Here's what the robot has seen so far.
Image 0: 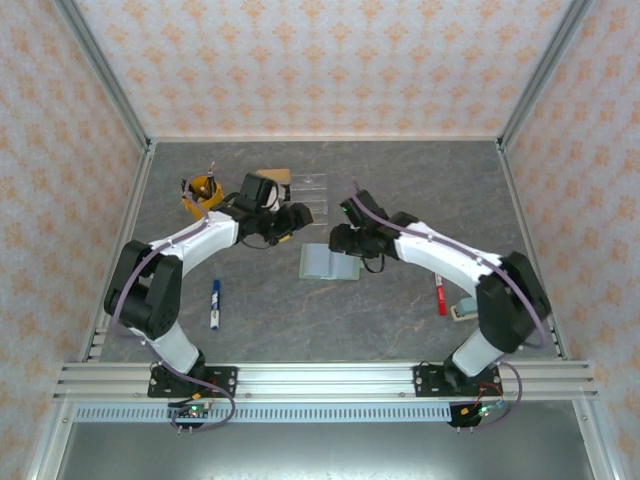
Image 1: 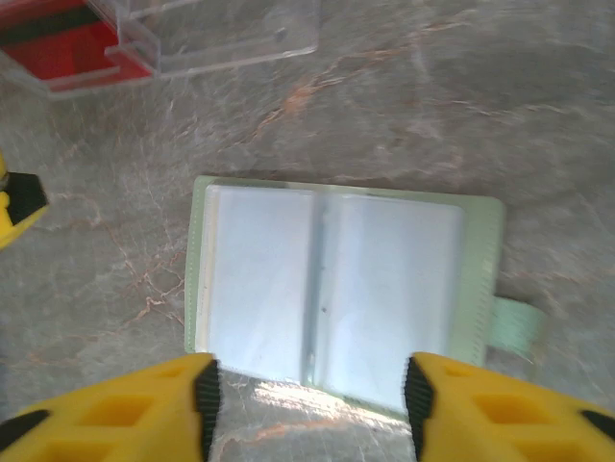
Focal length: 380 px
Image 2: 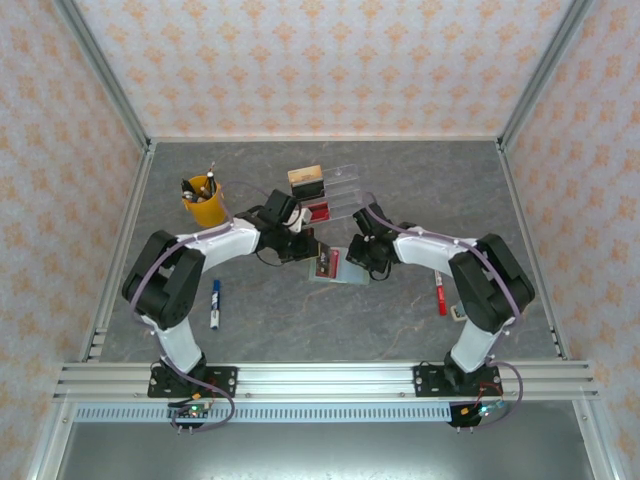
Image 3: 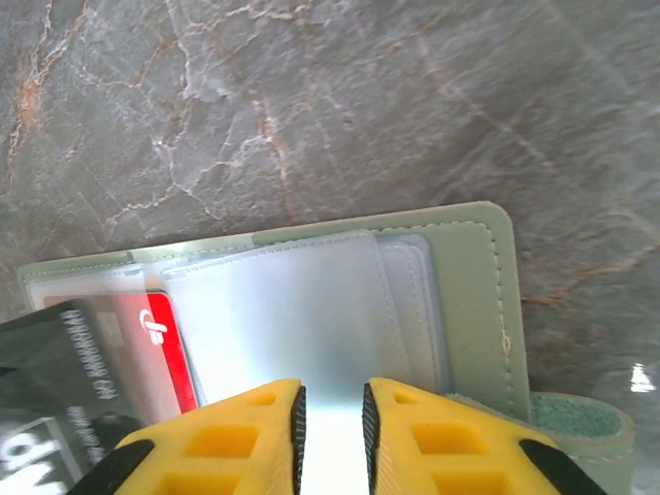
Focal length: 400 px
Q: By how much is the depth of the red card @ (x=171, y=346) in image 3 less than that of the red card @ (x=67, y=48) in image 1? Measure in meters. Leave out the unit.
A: 0.096
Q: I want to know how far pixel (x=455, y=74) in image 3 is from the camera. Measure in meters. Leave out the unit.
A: 0.075
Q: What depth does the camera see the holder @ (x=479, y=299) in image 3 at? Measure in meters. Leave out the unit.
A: 0.082
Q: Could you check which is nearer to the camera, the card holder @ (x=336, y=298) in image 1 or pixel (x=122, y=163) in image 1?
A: card holder @ (x=336, y=298) in image 1
